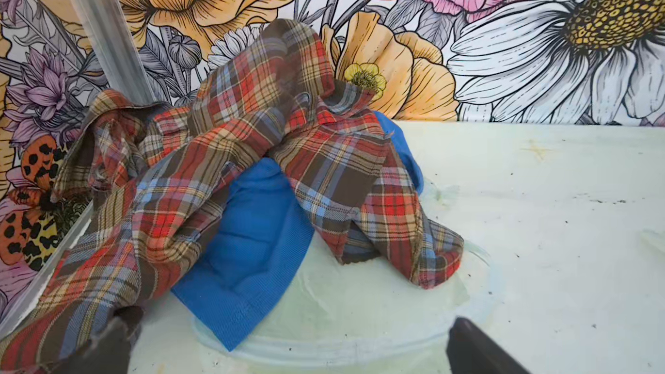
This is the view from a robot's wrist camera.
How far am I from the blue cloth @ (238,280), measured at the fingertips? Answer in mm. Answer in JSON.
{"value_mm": 211}
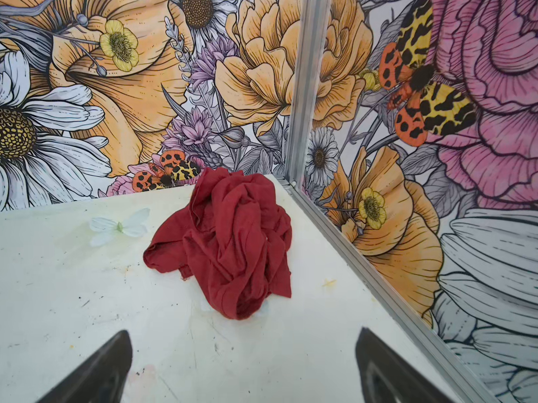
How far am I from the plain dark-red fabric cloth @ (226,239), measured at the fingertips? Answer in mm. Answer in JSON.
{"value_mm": 171}
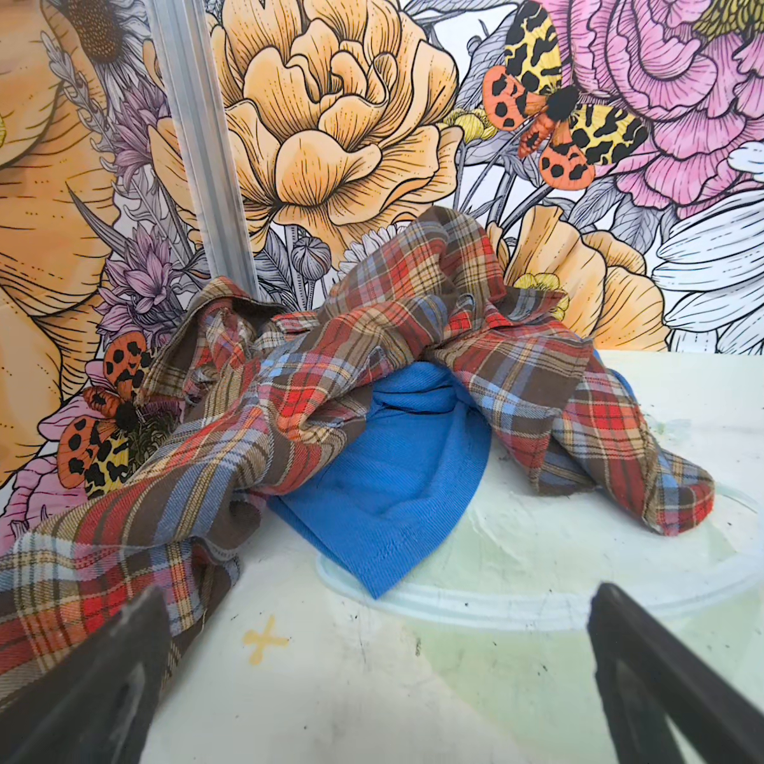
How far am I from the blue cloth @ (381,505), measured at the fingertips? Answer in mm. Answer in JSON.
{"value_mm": 181}
